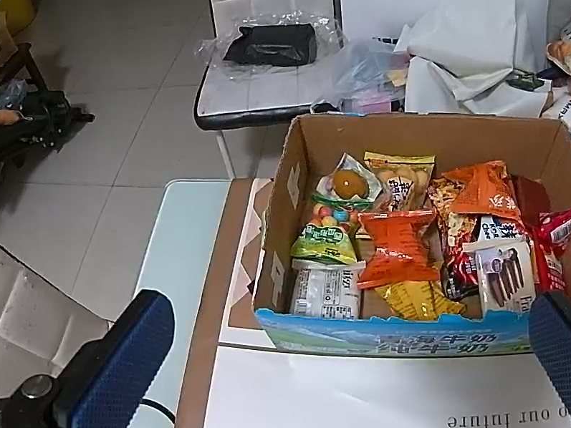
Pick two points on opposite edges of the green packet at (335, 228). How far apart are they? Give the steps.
True size ≈ 7.1 cm
Edge pixels: (321, 262), (344, 207)
Size in pixels = sqrt((344 - 321)^2 + (262 - 207)^2) = 60 px
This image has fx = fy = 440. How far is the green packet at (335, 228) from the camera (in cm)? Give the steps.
Distance = focal length * true size / size in pixels = 440 * 7.1 / 60 = 52.1 cm
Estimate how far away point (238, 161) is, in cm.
159.9
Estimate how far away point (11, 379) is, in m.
0.47
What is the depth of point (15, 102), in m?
1.45
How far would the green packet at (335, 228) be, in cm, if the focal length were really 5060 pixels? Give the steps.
Distance = focal length * true size / size in pixels = 5060 * 7.1 / 60 = 598.8 cm
